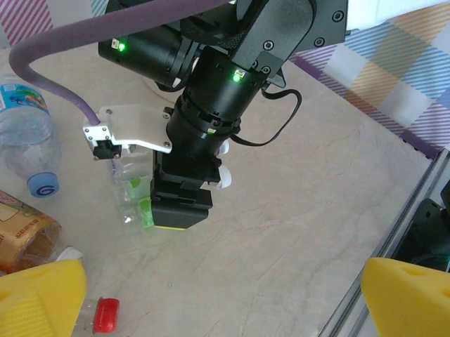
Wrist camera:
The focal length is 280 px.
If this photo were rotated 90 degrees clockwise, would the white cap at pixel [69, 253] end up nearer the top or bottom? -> top
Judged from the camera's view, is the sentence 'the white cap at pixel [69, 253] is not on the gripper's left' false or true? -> false
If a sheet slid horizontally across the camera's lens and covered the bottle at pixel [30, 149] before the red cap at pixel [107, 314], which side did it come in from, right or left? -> left
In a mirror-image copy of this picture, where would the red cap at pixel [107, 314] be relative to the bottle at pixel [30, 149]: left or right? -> left
